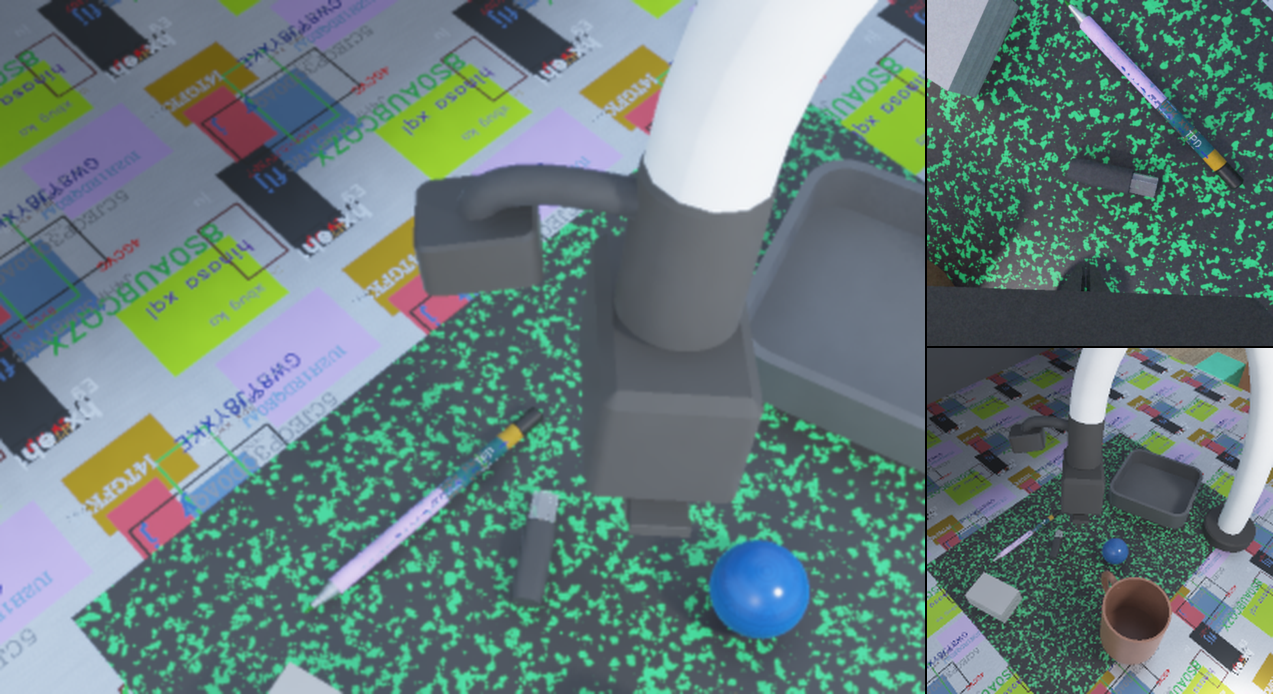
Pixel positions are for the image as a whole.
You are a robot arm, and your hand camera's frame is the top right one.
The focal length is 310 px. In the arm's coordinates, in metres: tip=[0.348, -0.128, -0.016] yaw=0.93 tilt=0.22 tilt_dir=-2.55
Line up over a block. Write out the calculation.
Block: pixel (954, 40)
Where the gripper would land: (1104, 235)
Gap right in the picture: about -0.085 m
Gap up in the picture: about 0.116 m
Picture right, in the arm's axes = (cos(yaw), sin(yaw)) = (cos(0.93), sin(0.93)) = (0.598, 0.802)
Picture up, in the arm's axes = (-sin(yaw), cos(yaw)) = (-0.802, 0.598)
Move = gap right * picture right + gap up * picture up = -0.085 * (0.598, 0.802) + 0.116 * (-0.802, 0.598) = (-0.144, 0.001) m
New position = tip + move = (0.348, -0.128) + (-0.144, 0.001) = (0.204, -0.127) m
Distance to move = sqrt((-0.144)^2 + 0.001^2) = 0.144 m
Lined up before moving (within 0.02 m)? 0.144 >= 0.02, so no
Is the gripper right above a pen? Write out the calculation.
Pen: pixel (1157, 99)
Where the gripper would land: (1104, 235)
Gap right in the picture: about 0.030 m
Gap up in the picture: about 0.085 m
Picture right, in the arm's axes = (cos(yaw), sin(yaw)) = (cos(0.93), sin(0.93)) = (0.598, 0.802)
Picture up, in the arm's axes = (-sin(yaw), cos(yaw)) = (-0.802, 0.598)
Move = gap right * picture right + gap up * picture up = 0.030 * (0.598, 0.802) + 0.085 * (-0.802, 0.598) = (-0.050, 0.075) m
New position = tip + move = (0.348, -0.128) + (-0.050, 0.075) = (0.298, -0.053) m
Distance to move = sqrt((-0.050)^2 + 0.075^2) = 0.090 m
Lined up (within 0.02 m)? 0.090 >= 0.02, so no
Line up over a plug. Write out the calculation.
Plug: pixel (1111, 177)
Where the gripper would land: (1104, 235)
Gap right in the picture: about 0.005 m
Gap up in the picture: about 0.039 m
Picture right, in the arm's axes = (cos(yaw), sin(yaw)) = (cos(0.93), sin(0.93)) = (0.598, 0.802)
Picture up, in the arm's axes = (-sin(yaw), cos(yaw)) = (-0.802, 0.598)
Move = gap right * picture right + gap up * picture up = 0.005 * (0.598, 0.802) + 0.039 * (-0.802, 0.598) = (-0.028, 0.027) m
New position = tip + move = (0.348, -0.128) + (-0.028, 0.027) = (0.320, -0.101) m
Distance to move = sqrt((-0.028)^2 + 0.027^2) = 0.039 m
Lined up before moving (within 0.02 m)? 0.039 >= 0.02, so no
